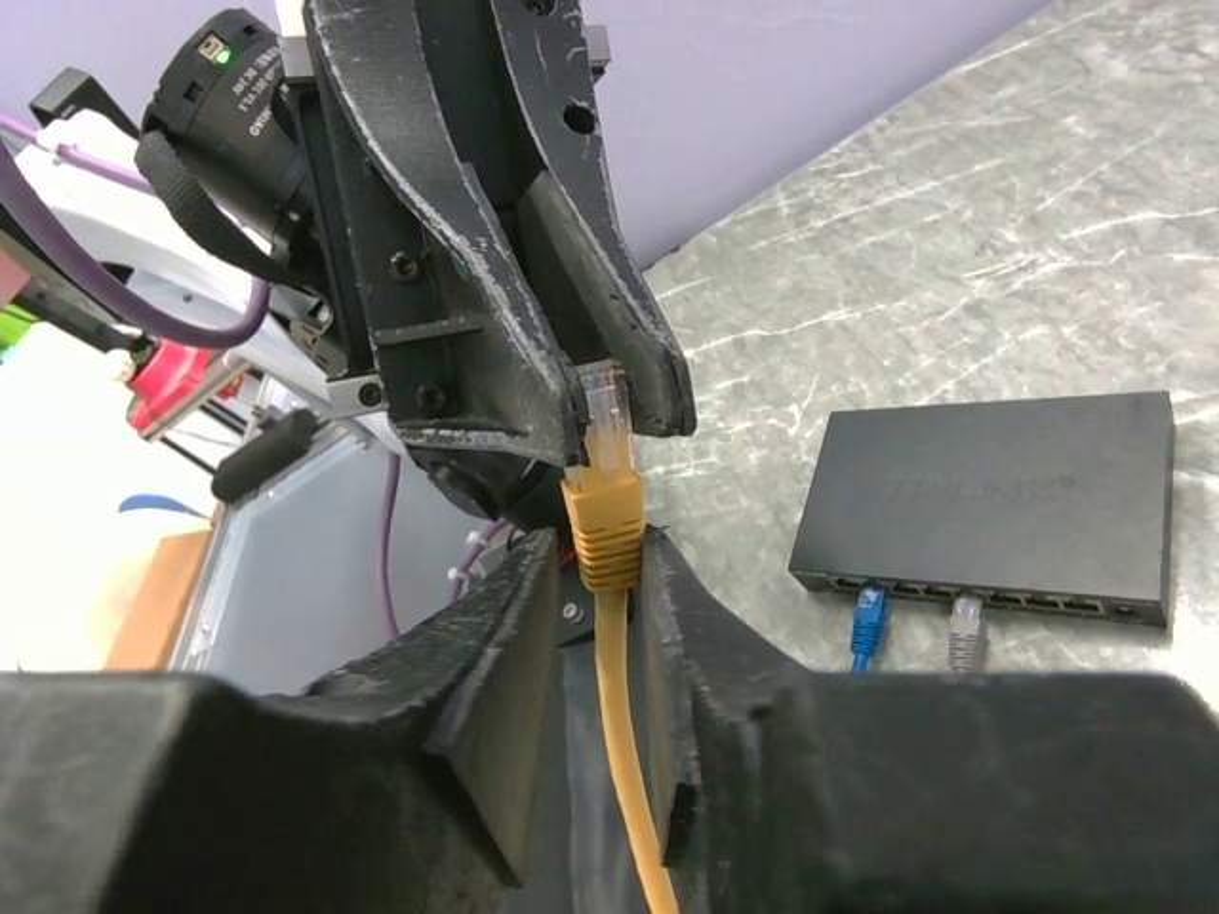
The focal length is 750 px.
> Whats the length of the black box at (1025, 503)
(in cm)
15.8 centimeters
> What distance separates the black box at (1025, 503) from the camera? (in cm)
33.0 centimeters
